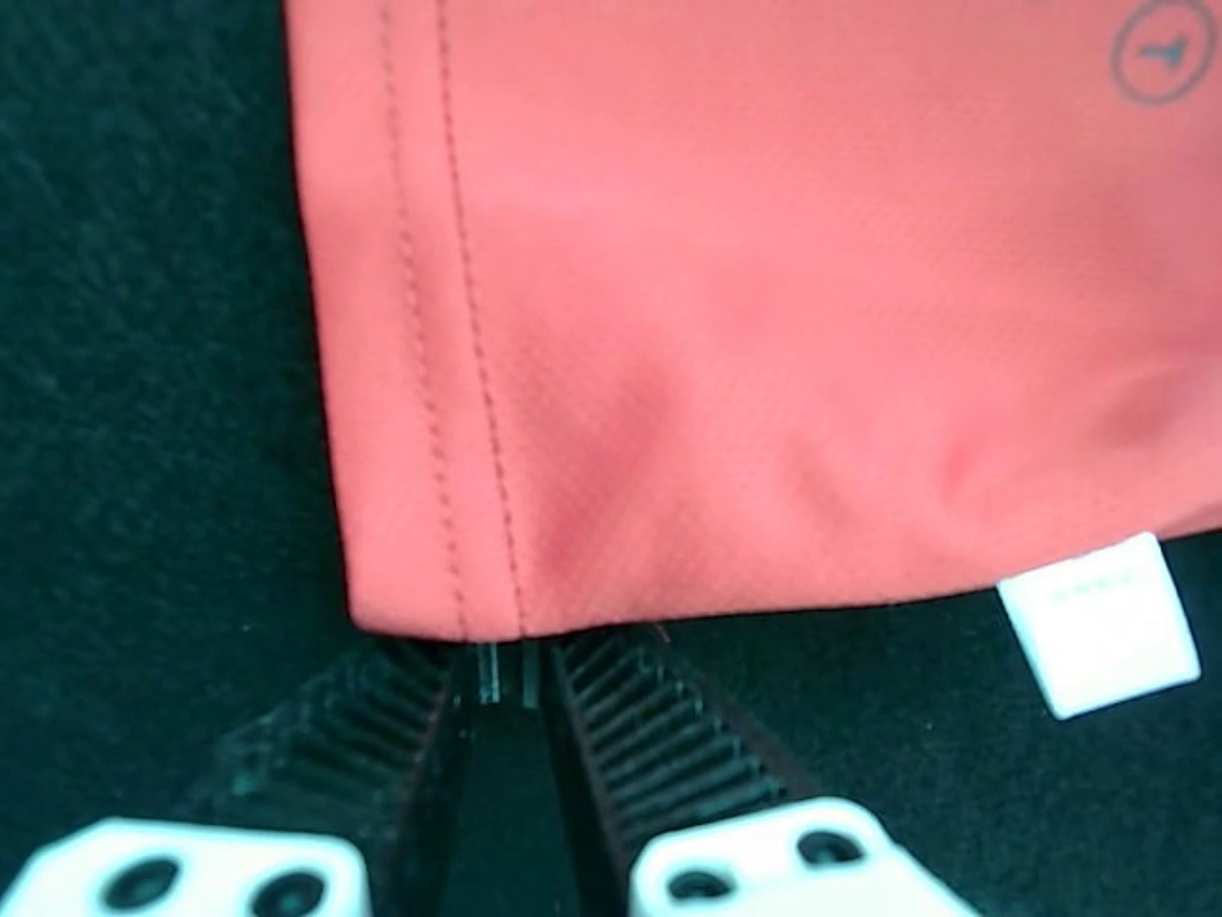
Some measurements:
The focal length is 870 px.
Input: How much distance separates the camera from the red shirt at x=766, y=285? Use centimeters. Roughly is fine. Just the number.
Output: 11
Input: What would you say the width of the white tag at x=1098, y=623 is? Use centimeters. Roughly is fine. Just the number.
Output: 2
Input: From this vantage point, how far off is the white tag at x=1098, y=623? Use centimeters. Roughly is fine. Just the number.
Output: 12
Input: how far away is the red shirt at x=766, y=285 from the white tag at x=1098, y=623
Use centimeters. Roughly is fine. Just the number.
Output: 7
